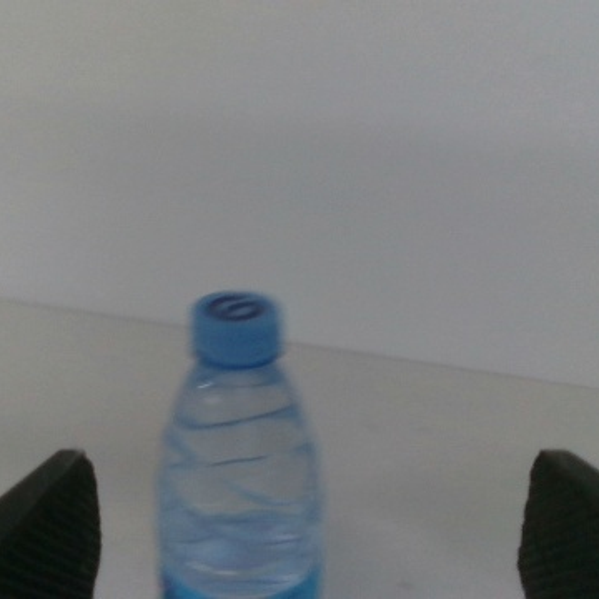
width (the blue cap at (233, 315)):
3 centimetres.
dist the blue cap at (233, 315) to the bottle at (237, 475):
5 centimetres.
